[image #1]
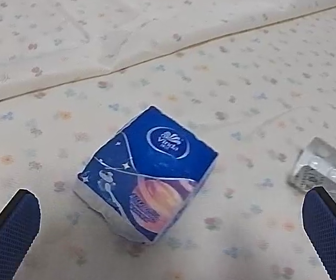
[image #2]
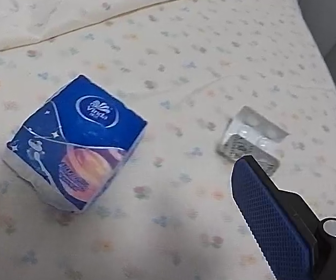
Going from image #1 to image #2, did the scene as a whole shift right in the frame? no
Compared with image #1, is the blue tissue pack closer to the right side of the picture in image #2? no
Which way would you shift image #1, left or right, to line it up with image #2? left
